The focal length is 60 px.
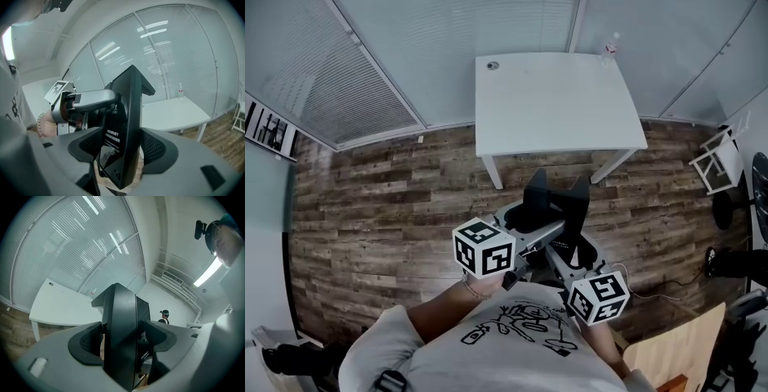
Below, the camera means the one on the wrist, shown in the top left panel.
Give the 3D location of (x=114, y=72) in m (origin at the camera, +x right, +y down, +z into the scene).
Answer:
(-0.147, -0.470, 1.113)

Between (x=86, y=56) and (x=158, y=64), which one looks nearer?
(x=158, y=64)

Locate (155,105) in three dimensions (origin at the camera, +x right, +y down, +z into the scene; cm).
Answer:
(52.0, 11.7, 90.9)

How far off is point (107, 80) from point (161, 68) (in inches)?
38.51

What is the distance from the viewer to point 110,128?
0.113m

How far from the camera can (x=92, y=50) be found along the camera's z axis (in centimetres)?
110.0

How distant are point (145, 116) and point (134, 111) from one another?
0.746 m

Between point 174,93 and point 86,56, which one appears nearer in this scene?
point 174,93

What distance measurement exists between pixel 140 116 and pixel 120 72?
3.562 feet

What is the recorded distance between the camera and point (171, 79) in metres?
0.802

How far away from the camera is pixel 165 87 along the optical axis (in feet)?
2.794

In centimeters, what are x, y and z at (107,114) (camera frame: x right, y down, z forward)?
(-3.1, 3.5, 12.7)

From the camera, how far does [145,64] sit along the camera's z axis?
0.883 meters

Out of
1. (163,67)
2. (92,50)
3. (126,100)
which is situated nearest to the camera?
(126,100)

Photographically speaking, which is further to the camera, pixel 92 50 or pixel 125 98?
pixel 92 50

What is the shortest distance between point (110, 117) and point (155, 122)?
66.0 cm

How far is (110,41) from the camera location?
3.021ft

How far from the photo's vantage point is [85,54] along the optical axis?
1207 millimetres

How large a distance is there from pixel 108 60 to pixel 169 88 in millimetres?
1172

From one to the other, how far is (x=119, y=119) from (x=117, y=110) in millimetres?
18

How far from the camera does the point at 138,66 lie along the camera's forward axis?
0.933 m

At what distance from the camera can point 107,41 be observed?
932 millimetres

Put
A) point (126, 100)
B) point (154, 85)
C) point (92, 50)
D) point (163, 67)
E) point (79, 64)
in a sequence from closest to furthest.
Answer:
point (126, 100) < point (163, 67) < point (154, 85) < point (92, 50) < point (79, 64)
